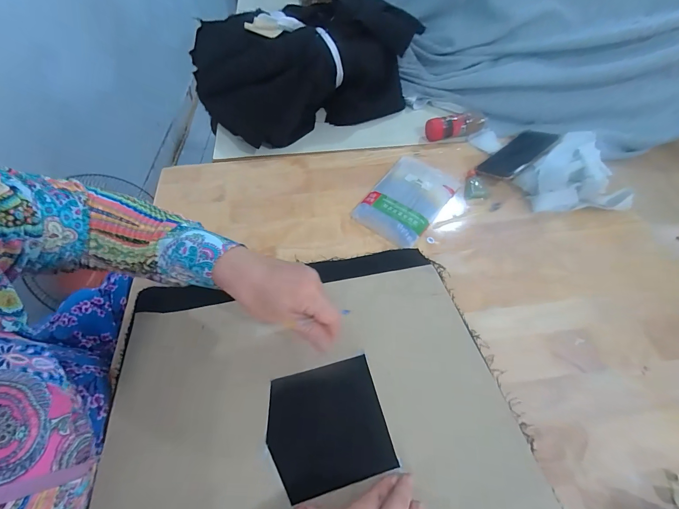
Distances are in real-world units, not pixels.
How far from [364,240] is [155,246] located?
285 millimetres

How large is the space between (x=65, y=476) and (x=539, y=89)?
836 millimetres

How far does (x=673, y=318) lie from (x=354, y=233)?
44.4 centimetres

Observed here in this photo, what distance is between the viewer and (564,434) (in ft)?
1.148

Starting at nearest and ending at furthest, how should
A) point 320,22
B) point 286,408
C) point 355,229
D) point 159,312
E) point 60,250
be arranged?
point 60,250 → point 286,408 → point 159,312 → point 355,229 → point 320,22

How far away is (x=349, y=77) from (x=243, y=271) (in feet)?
1.633

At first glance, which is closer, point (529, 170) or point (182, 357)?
point (182, 357)

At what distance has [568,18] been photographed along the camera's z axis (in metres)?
0.584

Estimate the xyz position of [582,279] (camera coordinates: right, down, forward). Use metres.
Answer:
(0.352, 0.037, 0.462)

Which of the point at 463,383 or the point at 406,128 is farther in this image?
the point at 406,128

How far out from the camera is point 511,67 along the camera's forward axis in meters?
0.623

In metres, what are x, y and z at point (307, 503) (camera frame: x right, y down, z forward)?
(-0.030, 0.236, 0.302)

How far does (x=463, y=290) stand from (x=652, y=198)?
1.282 ft

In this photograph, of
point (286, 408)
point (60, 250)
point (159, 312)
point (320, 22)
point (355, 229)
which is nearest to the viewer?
point (60, 250)

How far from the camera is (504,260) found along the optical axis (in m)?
0.474

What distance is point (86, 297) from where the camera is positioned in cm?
44.8

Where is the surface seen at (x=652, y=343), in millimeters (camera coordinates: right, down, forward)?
(400, 114, 408)

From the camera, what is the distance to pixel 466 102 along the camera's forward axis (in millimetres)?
656

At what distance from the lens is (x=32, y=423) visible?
8.66 inches

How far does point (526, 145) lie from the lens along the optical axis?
1.849 feet

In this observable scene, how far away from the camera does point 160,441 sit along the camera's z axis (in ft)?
1.054

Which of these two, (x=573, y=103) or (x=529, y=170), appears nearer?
(x=529, y=170)

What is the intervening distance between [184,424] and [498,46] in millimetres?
807
